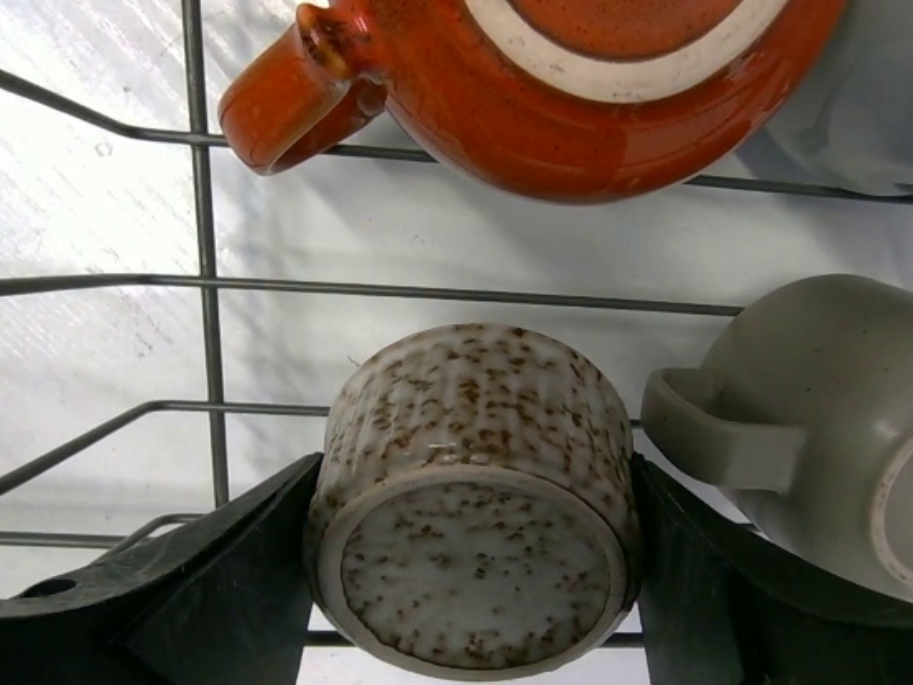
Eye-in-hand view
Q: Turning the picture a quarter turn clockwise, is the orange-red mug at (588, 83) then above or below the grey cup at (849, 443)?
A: above
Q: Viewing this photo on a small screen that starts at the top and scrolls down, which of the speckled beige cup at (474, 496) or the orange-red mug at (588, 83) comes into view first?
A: the orange-red mug
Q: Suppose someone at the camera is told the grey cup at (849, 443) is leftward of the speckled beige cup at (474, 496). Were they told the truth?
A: no
